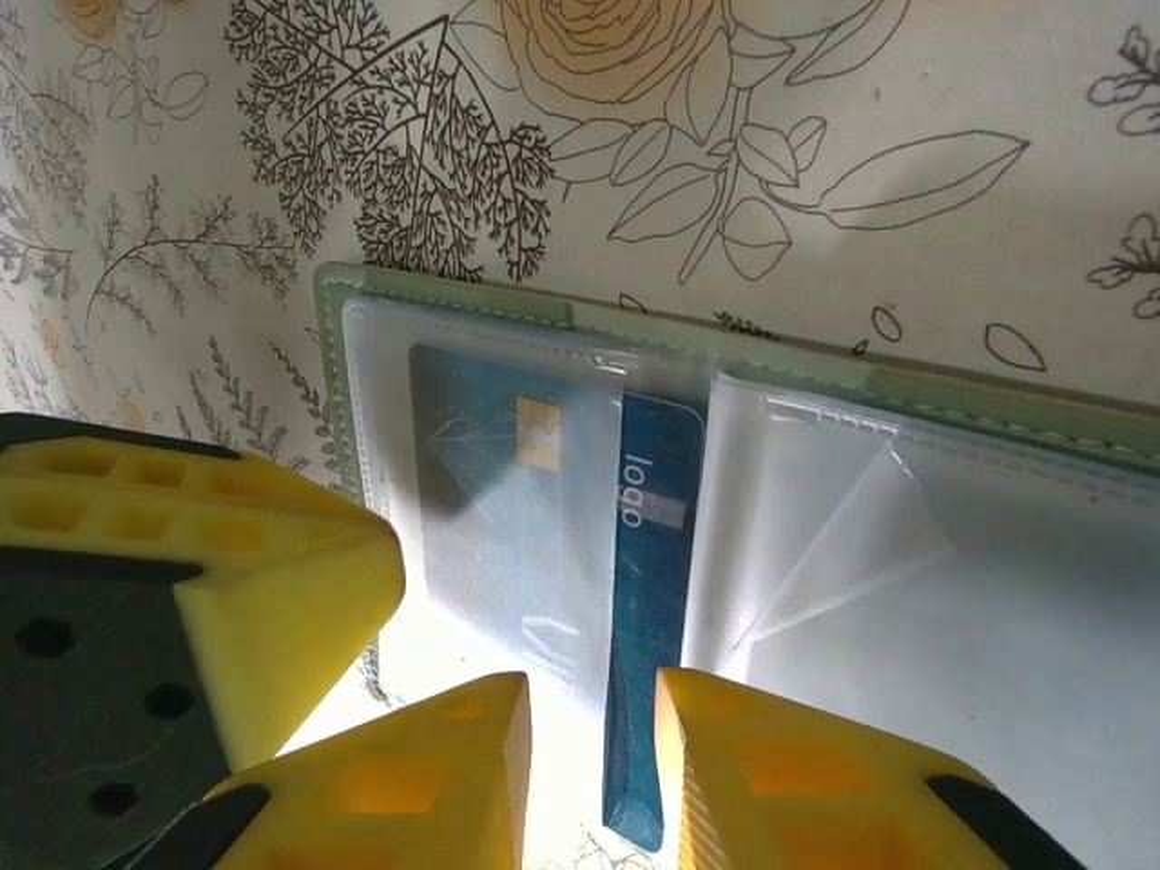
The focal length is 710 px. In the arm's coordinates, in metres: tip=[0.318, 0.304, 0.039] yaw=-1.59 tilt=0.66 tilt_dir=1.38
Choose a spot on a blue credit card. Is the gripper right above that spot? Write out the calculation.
Blue credit card: pixel (655, 599)
Where the gripper would land: (682, 622)
Error right in the picture ~ -0.005 m
Error up in the picture ~ 0.003 m
Picture right, in the arm's axes = (cos(yaw), sin(yaw)) = (cos(-1.59), sin(-1.59)) = (-0.019, -1.000)
Picture up, in the arm's axes = (-sin(yaw), cos(yaw)) = (1.000, -0.019)
Move = error right * picture right + error up * picture up = -0.005 * (-0.019, -1.000) + 0.003 * (1.000, -0.019) = (0.003, 0.005) m
Goal = tip + move = (0.318, 0.304) + (0.003, 0.005) = (0.321, 0.309) m
Distance to move = sqrt(0.003**2 + 0.005**2) = 0.006 m
Lined up (within 0.02 m)? 0.006 < 0.02, so yes
